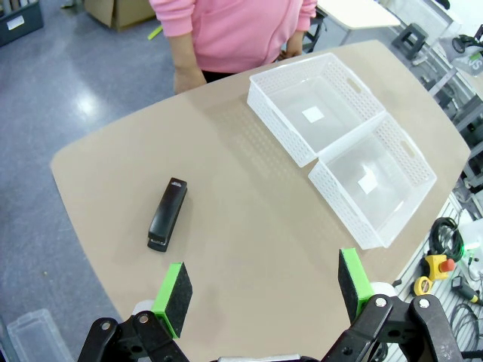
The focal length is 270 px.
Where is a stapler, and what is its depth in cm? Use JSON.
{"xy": [167, 213], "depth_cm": 40.2}
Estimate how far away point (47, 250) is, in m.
1.11
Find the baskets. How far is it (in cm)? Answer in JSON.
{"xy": [343, 219], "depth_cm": 52.0}
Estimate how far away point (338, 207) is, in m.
0.51
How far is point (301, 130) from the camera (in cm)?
59.9
